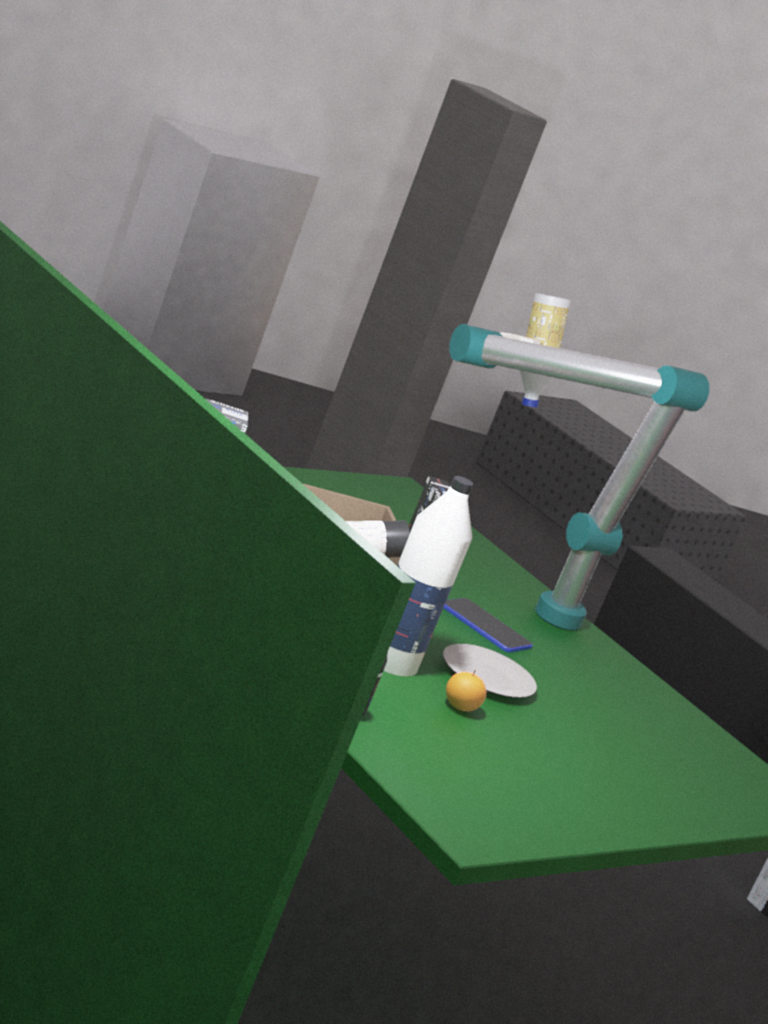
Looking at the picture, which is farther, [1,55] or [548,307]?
[1,55]

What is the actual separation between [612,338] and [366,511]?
135.61 inches

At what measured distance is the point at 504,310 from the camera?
249.91 inches

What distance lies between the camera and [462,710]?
8.900 ft

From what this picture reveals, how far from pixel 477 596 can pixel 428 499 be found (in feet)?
0.655

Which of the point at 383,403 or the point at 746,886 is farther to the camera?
the point at 383,403

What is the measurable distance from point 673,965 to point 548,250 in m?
3.233

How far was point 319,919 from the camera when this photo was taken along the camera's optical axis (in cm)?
329.6

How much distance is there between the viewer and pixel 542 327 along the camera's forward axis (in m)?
3.338

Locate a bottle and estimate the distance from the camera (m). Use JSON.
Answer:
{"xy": [546, 333], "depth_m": 3.339}

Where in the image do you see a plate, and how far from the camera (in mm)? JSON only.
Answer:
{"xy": [491, 669], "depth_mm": 2894}

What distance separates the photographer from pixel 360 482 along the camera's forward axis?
350.3 cm

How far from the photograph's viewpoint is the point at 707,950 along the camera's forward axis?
12.139 feet

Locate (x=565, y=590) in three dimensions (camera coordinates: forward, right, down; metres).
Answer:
(3.170, 0.315, 0.136)

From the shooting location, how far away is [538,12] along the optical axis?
594.4 centimetres

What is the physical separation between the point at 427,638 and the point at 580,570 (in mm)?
494

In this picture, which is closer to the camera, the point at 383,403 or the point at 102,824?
the point at 102,824

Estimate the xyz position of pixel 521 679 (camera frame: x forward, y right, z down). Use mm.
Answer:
(2883, 217, 264)

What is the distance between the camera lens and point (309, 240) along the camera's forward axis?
6106 millimetres
